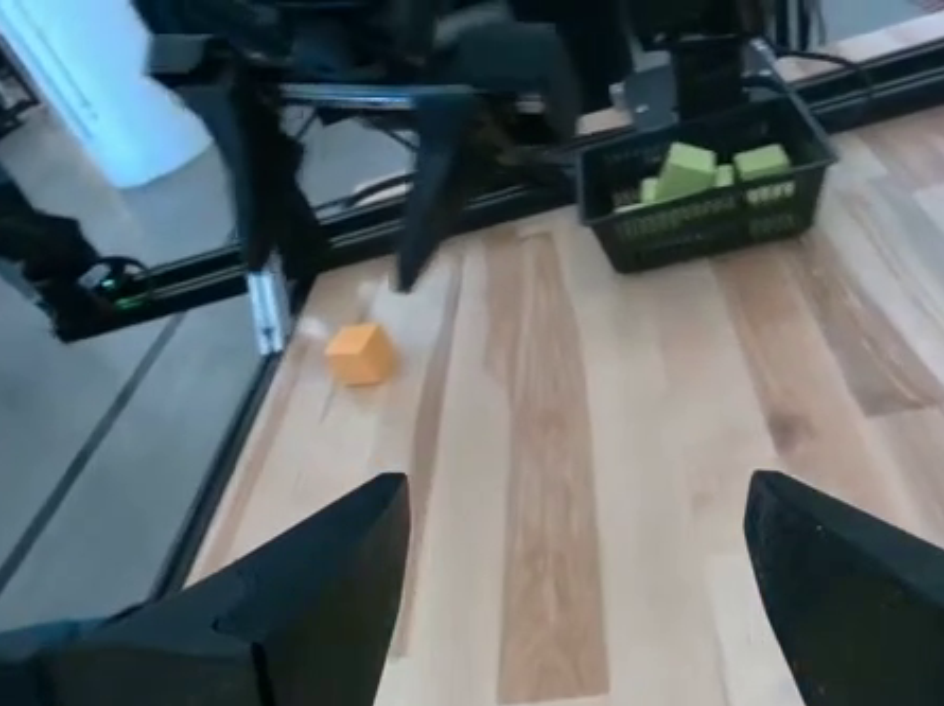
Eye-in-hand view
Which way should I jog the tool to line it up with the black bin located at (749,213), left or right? right
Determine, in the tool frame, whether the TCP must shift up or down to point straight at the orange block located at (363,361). down
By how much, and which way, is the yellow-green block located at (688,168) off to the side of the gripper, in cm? right: 10.2 centimeters
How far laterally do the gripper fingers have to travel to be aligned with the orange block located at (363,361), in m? left: 0.111 meters
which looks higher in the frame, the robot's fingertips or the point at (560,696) the robot's fingertips
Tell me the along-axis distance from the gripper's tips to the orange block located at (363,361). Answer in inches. 12.9 inches
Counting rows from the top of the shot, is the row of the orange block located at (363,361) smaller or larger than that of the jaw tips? smaller
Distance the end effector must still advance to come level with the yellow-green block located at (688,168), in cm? 38.0 centimeters
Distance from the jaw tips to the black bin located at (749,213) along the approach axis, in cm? 34.0 centimeters
